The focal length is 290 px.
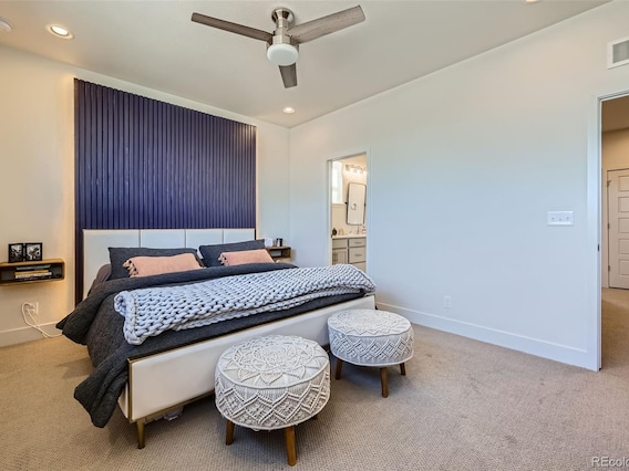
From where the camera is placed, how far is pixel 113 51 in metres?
2.76

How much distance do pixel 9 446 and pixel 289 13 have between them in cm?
318

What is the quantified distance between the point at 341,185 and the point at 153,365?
16.4 ft

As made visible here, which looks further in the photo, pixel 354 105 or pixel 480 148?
pixel 354 105

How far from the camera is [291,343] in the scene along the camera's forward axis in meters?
1.71

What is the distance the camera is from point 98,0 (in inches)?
84.2

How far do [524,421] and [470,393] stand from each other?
12.8 inches

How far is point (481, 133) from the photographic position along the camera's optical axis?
292cm

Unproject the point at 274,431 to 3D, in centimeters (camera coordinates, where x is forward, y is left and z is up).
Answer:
(161, 22, -108)

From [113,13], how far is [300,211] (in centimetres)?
318

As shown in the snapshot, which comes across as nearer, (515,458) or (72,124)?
(515,458)

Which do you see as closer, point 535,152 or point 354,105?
point 535,152

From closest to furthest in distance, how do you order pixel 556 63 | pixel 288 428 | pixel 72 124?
1. pixel 288 428
2. pixel 556 63
3. pixel 72 124

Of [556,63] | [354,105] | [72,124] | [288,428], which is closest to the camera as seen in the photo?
[288,428]

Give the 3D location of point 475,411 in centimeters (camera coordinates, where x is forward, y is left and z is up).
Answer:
(177, -96, -105)

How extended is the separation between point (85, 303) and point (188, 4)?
2.34m

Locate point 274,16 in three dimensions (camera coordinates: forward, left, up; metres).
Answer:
(2.27, 0.31, 1.70)

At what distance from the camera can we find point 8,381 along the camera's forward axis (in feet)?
6.75

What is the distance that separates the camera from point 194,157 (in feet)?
12.6

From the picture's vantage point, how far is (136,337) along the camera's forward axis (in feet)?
4.62

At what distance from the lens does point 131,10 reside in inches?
88.1

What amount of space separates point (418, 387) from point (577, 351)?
1430mm

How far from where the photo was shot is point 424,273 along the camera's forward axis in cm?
335
